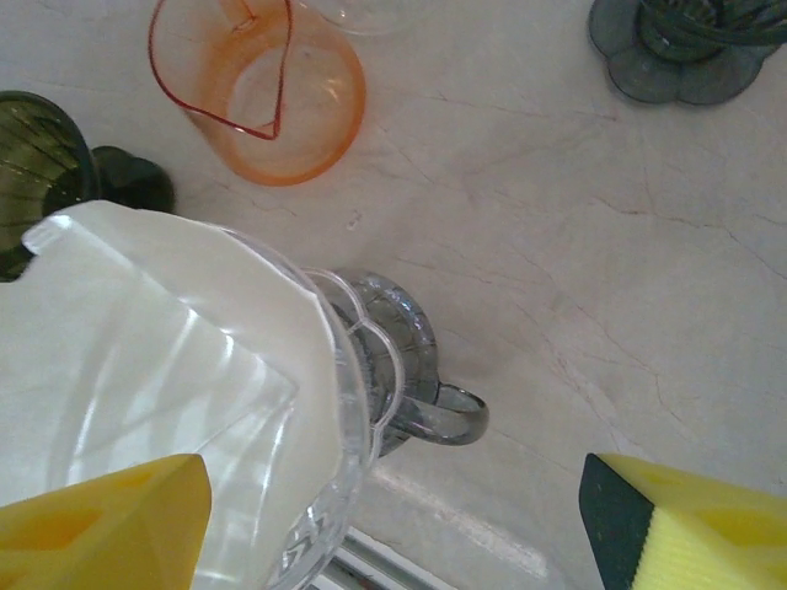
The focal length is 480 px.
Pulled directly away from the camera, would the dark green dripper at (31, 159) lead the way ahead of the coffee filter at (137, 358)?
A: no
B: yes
B
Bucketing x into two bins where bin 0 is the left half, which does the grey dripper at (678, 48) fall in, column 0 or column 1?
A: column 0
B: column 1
B
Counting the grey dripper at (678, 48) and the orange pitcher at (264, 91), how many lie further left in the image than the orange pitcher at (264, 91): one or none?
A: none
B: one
A
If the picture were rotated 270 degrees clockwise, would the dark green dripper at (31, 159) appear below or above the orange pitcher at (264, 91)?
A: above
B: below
B
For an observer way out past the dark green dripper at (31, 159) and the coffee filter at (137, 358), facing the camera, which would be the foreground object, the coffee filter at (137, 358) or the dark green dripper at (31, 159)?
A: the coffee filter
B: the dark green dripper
B
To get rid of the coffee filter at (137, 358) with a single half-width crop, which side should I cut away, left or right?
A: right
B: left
B
